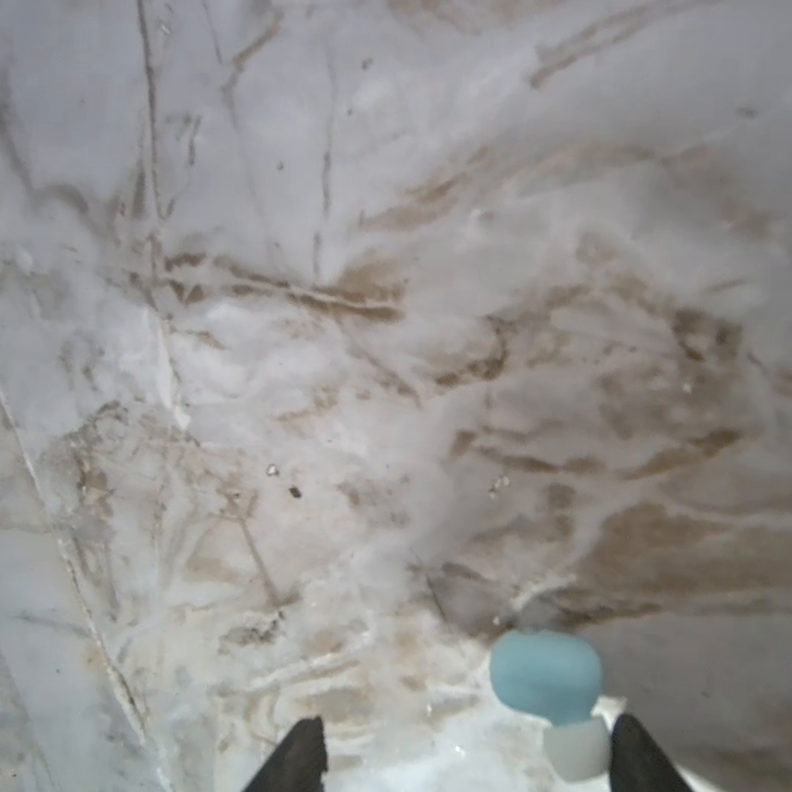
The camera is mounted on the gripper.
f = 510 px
Q: Along the line the hand is pointing, how far ahead of the fingertips does the blue earbud at x=545, y=673 lie? I need it in cm. A rough figure will do.
A: around 1 cm
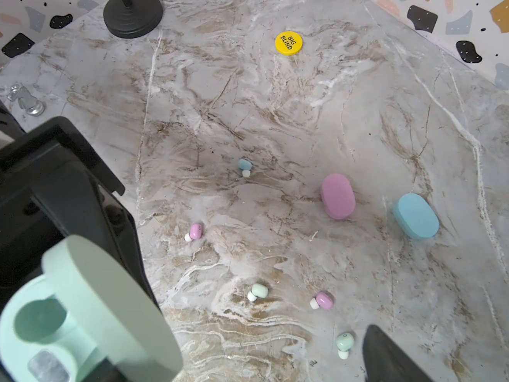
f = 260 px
Q: Along the line the hand is pointing, how far ahead of the fingertips does the shut blue case at x=415, y=216 lie? I need it in cm. A rough figure will do.
A: around 23 cm
